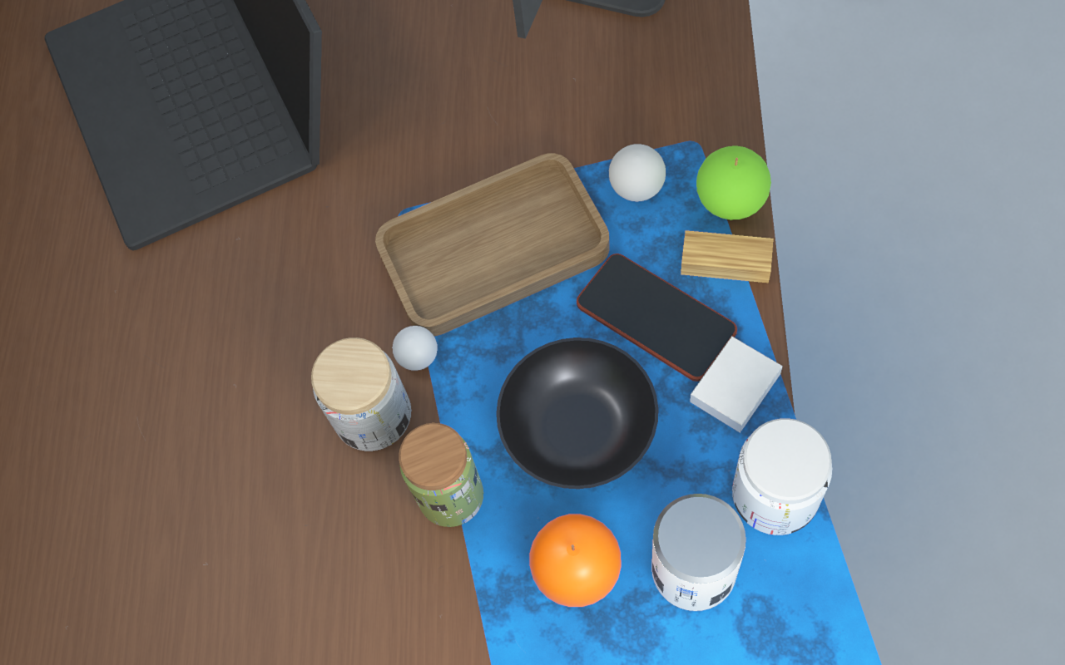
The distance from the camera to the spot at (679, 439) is 113.4 cm.
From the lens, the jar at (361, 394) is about 106.3 cm away.
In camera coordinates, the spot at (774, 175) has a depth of 209.6 cm.
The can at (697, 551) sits 97.7 cm from the camera.
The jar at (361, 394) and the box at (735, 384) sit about 34.2 cm from each other.
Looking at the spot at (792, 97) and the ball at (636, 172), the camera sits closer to the ball at (636, 172).
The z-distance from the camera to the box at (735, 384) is 113.0 cm.
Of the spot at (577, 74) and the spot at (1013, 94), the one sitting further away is the spot at (1013, 94).
